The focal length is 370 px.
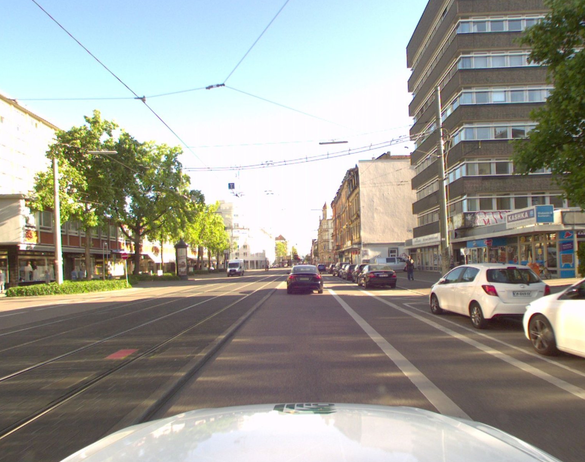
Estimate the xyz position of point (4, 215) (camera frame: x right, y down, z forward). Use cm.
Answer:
(-2410, -122, 3194)

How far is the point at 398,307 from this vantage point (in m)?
12.3

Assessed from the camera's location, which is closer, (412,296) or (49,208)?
(412,296)

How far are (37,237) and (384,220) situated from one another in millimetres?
40573

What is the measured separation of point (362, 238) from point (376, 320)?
1732 inches

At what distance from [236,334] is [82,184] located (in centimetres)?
3144

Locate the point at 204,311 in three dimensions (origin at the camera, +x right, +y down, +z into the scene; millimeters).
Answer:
(-2696, 2489, 11408)

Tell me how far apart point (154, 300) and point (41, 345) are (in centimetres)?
932

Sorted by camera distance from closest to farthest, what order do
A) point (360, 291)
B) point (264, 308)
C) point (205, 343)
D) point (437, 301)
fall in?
point (205, 343), point (437, 301), point (264, 308), point (360, 291)

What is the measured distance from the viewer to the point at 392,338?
7069 mm

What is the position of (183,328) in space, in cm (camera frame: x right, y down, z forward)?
(-240, 215, 815)

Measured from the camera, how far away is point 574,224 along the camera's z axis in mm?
20303

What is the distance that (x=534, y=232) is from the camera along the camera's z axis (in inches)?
900

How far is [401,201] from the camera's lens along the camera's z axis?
52941mm

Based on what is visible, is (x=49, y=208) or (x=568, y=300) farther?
(x=49, y=208)

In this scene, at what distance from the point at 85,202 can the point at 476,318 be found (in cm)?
4272

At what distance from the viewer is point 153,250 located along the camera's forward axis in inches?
2477

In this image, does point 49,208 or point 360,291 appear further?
point 49,208

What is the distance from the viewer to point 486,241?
2630 centimetres

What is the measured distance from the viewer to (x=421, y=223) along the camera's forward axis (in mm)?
43945

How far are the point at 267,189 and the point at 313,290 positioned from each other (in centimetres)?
611

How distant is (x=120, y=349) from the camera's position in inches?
247

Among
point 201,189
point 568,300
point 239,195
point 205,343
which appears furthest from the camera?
point 201,189
